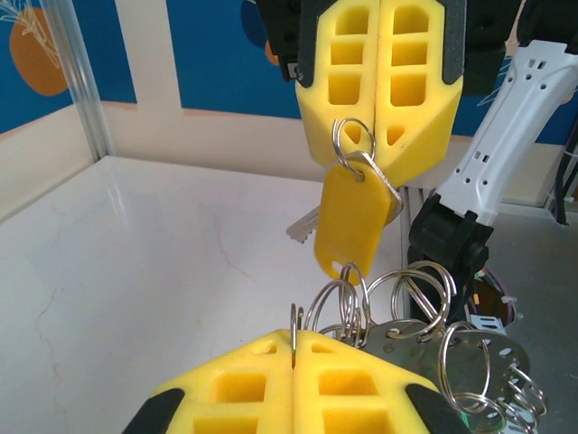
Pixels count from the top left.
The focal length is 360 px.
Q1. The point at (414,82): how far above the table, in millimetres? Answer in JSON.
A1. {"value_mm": 352}

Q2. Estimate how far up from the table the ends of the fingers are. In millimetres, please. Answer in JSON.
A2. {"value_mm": 298}

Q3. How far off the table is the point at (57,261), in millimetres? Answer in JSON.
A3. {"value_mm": 0}

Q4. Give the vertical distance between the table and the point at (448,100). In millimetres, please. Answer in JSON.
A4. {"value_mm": 349}

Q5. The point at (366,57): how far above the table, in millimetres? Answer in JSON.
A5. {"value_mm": 357}

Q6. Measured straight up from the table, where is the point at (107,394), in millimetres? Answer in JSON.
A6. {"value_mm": 0}

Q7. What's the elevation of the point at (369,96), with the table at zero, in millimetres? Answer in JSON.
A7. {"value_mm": 348}

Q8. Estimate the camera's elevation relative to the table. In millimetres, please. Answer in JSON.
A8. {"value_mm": 379}

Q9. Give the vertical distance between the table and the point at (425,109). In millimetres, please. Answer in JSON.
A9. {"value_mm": 346}

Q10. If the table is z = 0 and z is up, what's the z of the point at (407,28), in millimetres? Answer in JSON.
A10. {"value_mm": 365}

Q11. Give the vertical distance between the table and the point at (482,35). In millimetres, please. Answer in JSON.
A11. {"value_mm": 360}

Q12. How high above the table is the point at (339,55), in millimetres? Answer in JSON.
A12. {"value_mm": 357}

